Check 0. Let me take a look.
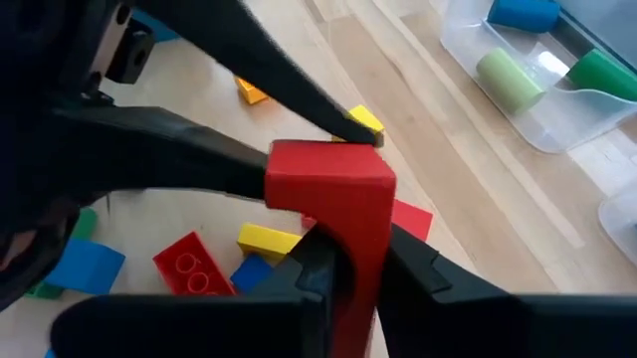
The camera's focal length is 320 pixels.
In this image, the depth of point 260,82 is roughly 8 cm.
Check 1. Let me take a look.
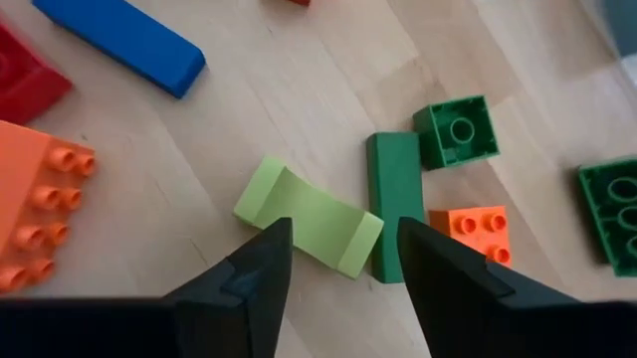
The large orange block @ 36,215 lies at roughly 13 cm from the camera.
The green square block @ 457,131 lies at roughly 17 cm from the camera.
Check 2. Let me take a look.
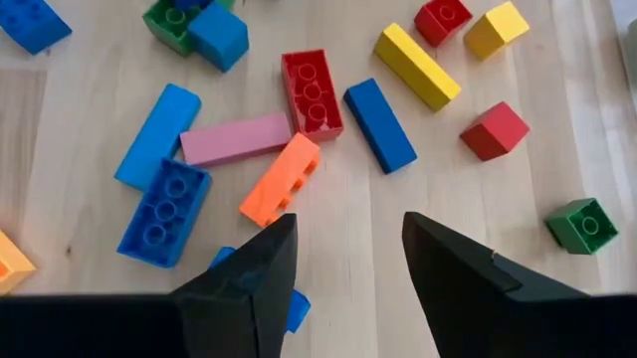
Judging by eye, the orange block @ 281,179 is 21 cm from the camera.
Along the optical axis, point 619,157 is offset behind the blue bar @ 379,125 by 4 cm.
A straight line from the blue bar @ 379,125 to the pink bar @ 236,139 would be 11 cm long.
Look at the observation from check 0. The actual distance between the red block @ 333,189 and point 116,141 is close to 5 cm.
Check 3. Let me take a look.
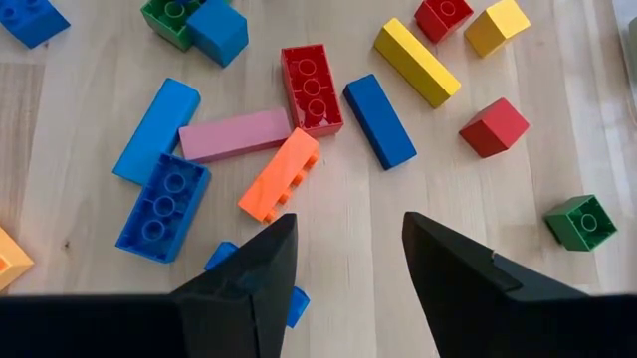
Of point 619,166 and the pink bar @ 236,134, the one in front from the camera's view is the pink bar @ 236,134.
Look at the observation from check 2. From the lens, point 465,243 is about 8 cm away.
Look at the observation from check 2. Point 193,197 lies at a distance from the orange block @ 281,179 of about 6 cm.
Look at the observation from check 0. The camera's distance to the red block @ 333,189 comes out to 8 cm.
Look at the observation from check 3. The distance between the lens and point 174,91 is 22 cm.
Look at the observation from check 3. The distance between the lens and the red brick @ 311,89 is 24 cm.
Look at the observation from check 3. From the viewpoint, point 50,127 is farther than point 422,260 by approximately 13 cm.
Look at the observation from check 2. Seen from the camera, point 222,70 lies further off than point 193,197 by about 4 cm.
